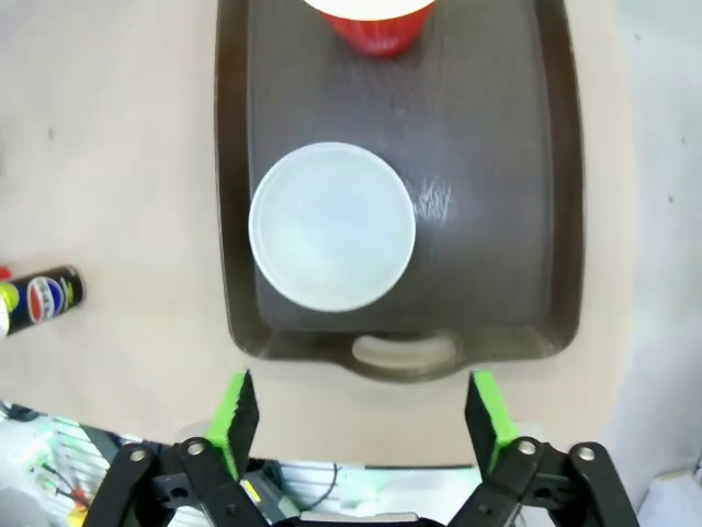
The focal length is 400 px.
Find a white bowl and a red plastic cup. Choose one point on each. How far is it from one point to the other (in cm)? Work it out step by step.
White bowl: at (332, 227), depth: about 30.8 cm
Red plastic cup: at (381, 35), depth: about 21.8 cm
Difference in the image plane: about 11.8 cm
Depth difference = 30.8 - 21.8 = 9.0 cm
Distance = sqrt(difference in the image plane^2 + depth difference^2) = sqrt(11.8^2 + 9.0^2) = 14.8 cm
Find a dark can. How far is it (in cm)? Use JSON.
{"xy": [33, 299], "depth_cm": 28.2}
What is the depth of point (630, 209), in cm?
28.9
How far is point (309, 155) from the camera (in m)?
0.264
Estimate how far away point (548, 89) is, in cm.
27.5
